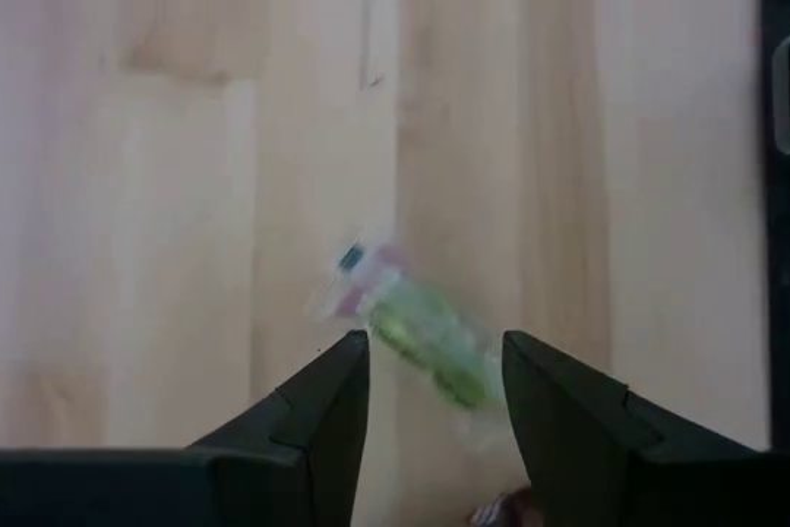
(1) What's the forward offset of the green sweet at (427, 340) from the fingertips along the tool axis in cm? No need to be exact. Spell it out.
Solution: Four centimetres.
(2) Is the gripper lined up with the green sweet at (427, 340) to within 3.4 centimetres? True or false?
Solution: True.
